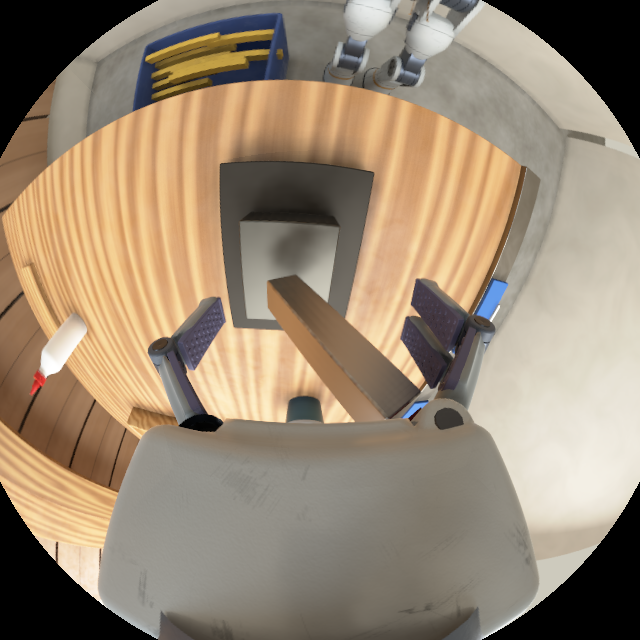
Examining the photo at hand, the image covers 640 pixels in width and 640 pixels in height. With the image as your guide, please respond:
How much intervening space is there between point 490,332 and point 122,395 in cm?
92.9

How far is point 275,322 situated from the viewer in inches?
11.63

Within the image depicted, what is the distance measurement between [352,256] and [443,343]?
173mm

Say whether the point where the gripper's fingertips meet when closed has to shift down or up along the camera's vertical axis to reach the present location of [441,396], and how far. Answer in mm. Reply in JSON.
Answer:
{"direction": "down", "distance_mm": 29}

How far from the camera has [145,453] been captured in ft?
0.088

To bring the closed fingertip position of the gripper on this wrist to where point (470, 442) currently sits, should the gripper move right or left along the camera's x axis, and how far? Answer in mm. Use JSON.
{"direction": "right", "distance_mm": 33}

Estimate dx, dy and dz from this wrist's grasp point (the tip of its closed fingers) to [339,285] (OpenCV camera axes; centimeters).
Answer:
(2.6, -3.6, 13.4)

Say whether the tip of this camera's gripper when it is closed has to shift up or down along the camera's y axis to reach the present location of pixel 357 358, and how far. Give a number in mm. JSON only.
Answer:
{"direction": "down", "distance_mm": 27}

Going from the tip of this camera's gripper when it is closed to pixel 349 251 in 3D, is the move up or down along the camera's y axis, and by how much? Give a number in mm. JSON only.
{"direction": "up", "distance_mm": 72}

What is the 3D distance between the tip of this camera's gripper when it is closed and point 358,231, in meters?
0.137

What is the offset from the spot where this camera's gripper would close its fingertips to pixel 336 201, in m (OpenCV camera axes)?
(0.019, -0.116, 0.070)

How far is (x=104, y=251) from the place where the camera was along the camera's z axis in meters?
0.222

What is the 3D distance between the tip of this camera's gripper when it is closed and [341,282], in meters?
0.140

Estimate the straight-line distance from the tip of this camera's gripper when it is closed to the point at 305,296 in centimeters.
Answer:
2.8

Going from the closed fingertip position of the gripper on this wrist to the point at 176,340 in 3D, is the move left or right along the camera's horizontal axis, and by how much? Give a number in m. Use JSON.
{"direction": "left", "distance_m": 0.067}

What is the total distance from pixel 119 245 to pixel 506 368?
2364 millimetres

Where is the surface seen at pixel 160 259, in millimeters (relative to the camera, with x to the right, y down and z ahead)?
(-238, -90, 252)

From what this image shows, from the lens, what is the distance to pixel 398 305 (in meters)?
0.333

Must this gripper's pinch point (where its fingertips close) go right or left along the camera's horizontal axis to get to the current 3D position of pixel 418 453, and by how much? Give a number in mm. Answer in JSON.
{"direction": "right", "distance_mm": 20}

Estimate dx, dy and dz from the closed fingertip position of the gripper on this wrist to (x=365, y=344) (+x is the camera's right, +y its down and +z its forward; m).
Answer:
(0.028, 0.021, -0.008)
